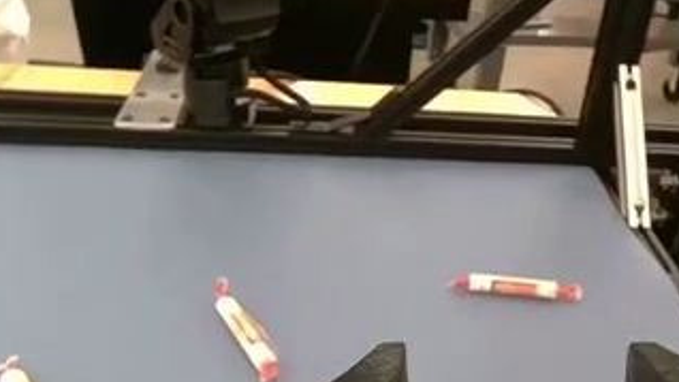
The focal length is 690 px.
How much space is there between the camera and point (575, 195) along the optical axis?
612mm

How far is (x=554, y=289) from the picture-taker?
47.8 cm

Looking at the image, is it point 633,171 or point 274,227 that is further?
point 633,171

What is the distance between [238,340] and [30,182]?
261 millimetres

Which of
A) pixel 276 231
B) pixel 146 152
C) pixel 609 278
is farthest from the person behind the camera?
pixel 146 152

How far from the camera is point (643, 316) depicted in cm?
46.4

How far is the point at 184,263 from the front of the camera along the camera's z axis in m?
0.507

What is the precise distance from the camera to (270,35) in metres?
0.630

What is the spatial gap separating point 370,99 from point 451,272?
0.309 m

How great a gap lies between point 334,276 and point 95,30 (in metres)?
1.262

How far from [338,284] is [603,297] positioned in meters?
0.193

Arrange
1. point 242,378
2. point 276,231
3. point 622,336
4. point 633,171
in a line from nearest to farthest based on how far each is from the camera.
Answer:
1. point 242,378
2. point 622,336
3. point 276,231
4. point 633,171

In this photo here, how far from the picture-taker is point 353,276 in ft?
1.637

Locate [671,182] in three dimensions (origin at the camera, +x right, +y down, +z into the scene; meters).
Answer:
(0.346, -0.011, 0.683)

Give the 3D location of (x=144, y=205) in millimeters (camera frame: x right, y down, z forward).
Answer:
(-148, 14, 570)

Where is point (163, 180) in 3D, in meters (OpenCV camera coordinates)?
(-0.142, -0.007, 0.608)

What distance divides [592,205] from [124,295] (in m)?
0.388

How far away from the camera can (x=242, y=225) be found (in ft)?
1.806

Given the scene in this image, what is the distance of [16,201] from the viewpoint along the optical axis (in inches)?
22.45

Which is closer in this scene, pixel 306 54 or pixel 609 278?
pixel 609 278

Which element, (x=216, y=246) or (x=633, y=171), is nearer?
(x=216, y=246)

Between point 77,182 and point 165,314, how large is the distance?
19.0 cm

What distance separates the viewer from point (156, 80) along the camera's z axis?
71.6cm
